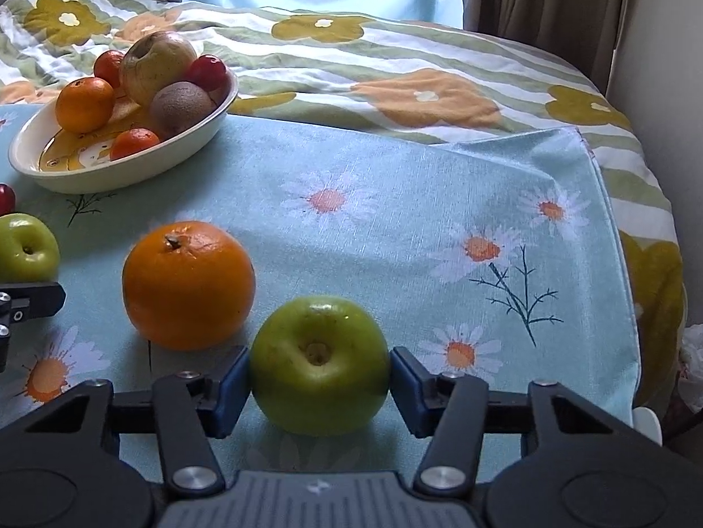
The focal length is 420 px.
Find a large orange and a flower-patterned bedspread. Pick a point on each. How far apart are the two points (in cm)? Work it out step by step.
Large orange: pixel (187, 276), depth ~ 16.0 cm
Flower-patterned bedspread: pixel (414, 81), depth ~ 78.4 cm
Offset in the image plane ~ 43.2 cm
Depth offset = 78.4 - 16.0 = 62.4 cm
Total distance = sqrt(offset in the image plane**2 + depth offset**2) = sqrt(43.2**2 + 62.4**2) = 75.9 cm
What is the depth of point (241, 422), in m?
0.162
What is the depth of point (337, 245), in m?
0.232
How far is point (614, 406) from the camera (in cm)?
14.2
